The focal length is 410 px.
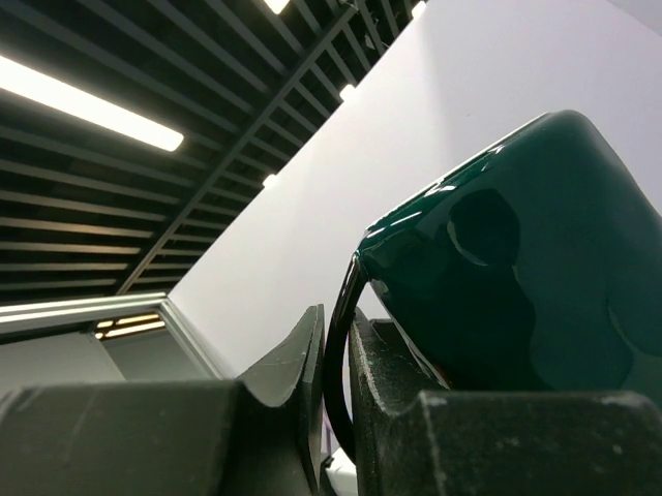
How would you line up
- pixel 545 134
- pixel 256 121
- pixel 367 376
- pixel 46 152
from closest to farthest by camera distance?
pixel 367 376
pixel 545 134
pixel 46 152
pixel 256 121

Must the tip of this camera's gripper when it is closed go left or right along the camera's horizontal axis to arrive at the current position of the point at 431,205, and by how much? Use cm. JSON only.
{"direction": "right", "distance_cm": 2.8}

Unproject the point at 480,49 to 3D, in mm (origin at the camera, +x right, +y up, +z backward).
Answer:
(271, 394, -773)

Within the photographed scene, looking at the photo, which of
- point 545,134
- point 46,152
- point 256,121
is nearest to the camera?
point 545,134

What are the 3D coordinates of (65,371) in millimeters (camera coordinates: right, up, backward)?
(-1885, -807, -2767)

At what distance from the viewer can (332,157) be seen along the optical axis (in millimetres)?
863

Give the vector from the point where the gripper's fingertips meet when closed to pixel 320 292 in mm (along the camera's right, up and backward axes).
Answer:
(-38, -62, -696)

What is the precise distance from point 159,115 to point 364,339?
2.350 meters

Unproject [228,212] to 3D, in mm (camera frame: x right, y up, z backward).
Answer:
(-847, 320, -3097)

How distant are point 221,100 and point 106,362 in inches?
84.82

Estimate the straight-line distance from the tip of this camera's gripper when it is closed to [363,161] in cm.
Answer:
72.3

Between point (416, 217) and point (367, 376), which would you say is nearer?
point (367, 376)

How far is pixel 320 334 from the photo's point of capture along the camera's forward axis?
109 mm

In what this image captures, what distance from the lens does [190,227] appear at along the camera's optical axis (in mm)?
3025

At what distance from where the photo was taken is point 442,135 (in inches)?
31.02

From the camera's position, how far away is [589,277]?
11.3 centimetres

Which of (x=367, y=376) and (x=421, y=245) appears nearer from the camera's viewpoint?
(x=367, y=376)

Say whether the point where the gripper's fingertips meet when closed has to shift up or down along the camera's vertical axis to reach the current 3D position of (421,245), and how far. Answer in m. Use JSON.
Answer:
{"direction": "up", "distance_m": 0.020}

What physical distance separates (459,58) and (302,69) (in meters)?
1.959

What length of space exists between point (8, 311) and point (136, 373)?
295.5 centimetres

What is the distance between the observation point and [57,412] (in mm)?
32

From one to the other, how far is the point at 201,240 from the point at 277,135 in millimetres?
1017

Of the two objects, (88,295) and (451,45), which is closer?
(451,45)

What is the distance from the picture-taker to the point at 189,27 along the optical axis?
1.874 metres

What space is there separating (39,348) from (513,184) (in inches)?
135.08

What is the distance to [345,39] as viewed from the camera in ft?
8.814

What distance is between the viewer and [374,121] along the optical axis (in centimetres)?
83.8
